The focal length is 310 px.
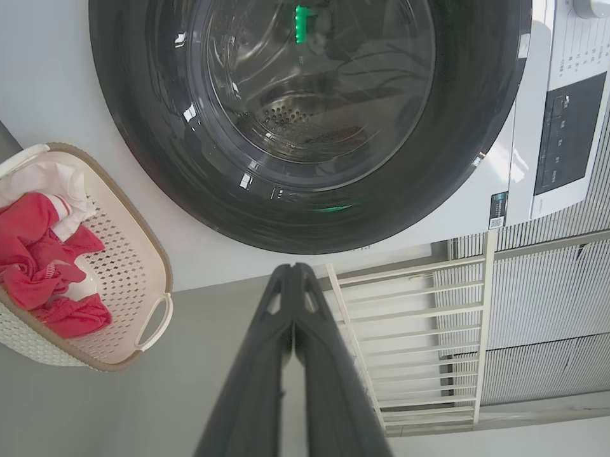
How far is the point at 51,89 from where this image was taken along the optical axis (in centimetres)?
40.8

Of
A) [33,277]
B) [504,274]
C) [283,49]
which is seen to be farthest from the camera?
[504,274]

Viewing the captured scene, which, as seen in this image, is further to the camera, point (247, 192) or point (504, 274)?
point (504, 274)

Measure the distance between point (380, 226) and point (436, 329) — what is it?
1.956 m

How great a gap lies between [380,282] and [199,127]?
178.3cm

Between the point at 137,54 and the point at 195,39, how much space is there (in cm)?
7.9

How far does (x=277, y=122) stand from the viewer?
47.2 centimetres

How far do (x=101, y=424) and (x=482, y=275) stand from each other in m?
1.919

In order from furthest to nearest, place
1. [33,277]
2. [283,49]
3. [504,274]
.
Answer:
[504,274], [283,49], [33,277]

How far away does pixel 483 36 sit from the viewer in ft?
1.137

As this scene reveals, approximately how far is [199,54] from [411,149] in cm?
30.9

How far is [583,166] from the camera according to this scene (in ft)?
1.522

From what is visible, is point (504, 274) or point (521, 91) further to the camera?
point (504, 274)

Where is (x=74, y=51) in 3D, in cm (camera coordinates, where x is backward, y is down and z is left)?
(-38.2, -22.9, 29.6)

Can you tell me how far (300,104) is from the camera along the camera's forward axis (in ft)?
1.501

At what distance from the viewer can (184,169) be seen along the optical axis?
17.18 inches

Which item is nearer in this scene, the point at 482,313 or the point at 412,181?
the point at 412,181

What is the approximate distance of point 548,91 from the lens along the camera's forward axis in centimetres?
40.7

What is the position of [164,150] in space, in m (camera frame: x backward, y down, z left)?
(-0.420, -0.107, 0.192)

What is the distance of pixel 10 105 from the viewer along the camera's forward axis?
16.58 inches

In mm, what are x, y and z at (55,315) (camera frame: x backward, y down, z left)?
(-406, 122, 352)

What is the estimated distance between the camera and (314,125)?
466mm

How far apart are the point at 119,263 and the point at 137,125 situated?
28.1 centimetres
